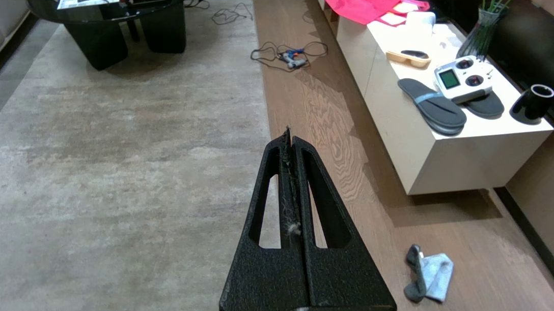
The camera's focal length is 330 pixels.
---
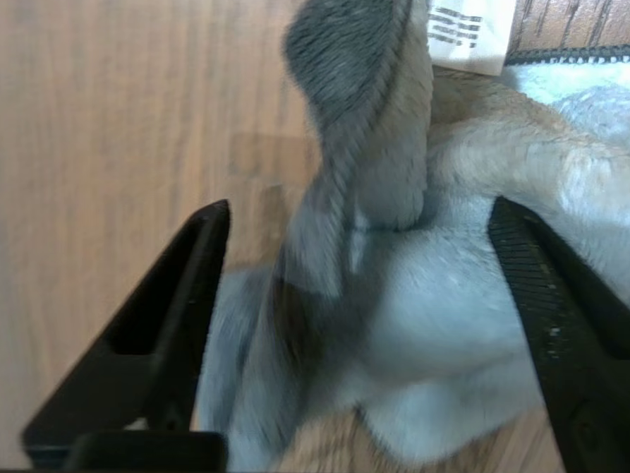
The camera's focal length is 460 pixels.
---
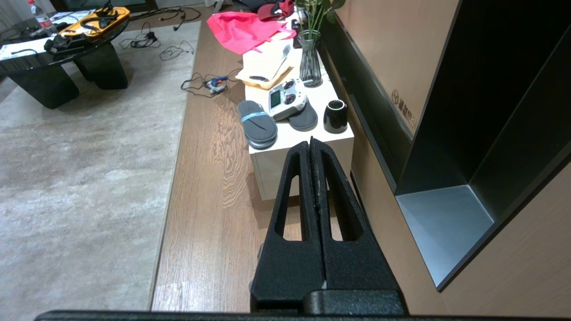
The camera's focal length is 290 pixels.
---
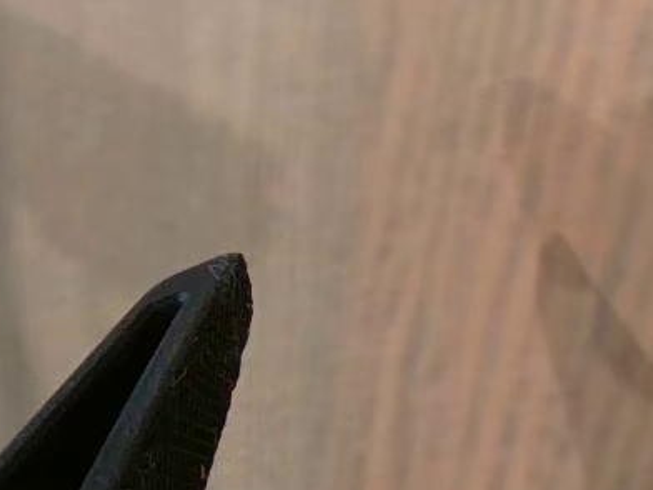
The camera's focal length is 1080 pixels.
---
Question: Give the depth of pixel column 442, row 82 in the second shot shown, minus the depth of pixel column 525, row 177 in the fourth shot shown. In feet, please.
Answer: -0.2

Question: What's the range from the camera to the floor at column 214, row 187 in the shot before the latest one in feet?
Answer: 4.7

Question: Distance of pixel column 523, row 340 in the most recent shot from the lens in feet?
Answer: 0.7

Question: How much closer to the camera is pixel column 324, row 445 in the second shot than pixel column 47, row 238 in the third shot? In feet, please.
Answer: 3.6

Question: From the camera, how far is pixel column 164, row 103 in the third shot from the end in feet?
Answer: 0.6

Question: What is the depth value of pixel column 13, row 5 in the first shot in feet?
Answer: 6.5

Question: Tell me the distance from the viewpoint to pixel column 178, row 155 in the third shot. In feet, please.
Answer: 5.2

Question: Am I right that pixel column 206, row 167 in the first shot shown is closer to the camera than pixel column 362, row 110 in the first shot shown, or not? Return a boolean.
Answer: true

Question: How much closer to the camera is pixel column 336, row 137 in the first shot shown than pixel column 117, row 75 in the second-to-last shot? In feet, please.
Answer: 1.5

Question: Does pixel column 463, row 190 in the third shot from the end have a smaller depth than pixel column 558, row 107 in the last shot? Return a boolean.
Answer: true

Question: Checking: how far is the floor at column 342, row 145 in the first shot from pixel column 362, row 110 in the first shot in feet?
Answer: 0.9

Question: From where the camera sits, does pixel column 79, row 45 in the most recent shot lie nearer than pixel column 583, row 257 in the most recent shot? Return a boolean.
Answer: false

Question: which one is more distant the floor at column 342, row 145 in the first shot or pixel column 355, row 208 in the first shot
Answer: floor at column 342, row 145 in the first shot

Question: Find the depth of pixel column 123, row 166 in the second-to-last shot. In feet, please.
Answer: 5.2

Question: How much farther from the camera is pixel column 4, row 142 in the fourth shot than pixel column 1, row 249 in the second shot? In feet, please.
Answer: 0.3

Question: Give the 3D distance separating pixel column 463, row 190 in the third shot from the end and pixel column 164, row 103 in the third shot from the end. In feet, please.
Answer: 0.4

